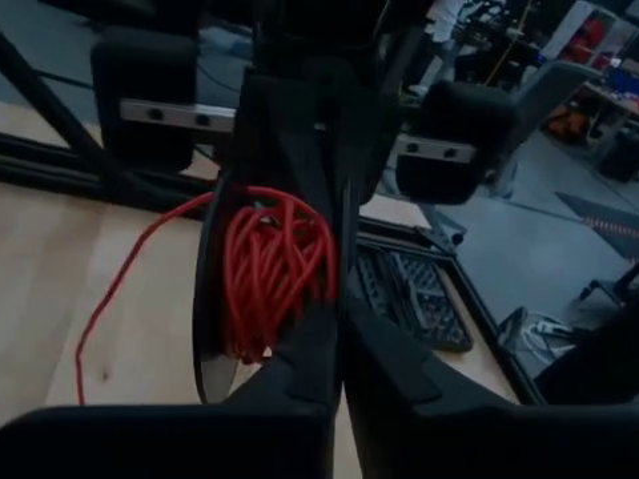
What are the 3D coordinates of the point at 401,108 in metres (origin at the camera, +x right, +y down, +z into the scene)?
(0.035, -0.056, 0.188)

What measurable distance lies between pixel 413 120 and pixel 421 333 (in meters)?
0.379

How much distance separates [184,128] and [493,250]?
9.223ft

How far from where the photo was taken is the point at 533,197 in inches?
151.22

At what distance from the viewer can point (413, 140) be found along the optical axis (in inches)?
8.15

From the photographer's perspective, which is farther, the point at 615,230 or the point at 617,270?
the point at 615,230

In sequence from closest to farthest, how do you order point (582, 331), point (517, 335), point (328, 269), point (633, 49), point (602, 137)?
point (328, 269)
point (517, 335)
point (582, 331)
point (633, 49)
point (602, 137)

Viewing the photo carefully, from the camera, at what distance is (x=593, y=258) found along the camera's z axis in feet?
10.768

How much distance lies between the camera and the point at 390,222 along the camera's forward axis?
28.47 inches

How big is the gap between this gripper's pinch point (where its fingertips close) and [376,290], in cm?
47.8

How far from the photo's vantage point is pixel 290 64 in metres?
0.198

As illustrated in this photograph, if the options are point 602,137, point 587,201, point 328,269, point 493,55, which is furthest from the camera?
point 602,137

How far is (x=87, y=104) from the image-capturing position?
2076mm

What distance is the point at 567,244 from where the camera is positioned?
3325 millimetres

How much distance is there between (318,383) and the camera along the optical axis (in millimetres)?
63

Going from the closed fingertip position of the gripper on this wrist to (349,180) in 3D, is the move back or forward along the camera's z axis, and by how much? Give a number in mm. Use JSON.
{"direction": "forward", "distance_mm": 54}

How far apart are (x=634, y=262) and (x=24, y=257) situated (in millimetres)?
4201

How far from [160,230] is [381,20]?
1.318 feet

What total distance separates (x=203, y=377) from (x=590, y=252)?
387.9 cm

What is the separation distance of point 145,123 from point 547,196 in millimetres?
4412

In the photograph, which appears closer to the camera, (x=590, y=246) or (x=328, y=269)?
(x=328, y=269)

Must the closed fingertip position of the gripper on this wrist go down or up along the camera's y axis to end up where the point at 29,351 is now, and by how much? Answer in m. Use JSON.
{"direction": "down", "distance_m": 0.075}

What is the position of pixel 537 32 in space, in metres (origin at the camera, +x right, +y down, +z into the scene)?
(1.825, -1.741, 3.718)

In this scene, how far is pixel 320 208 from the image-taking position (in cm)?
15.1

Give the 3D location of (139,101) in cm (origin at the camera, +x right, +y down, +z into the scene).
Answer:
(-7.8, -6.0, 18.3)

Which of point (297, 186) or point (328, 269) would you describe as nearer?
point (328, 269)

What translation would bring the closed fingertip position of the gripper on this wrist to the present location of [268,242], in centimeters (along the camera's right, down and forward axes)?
(-1.9, -1.8, 0.7)
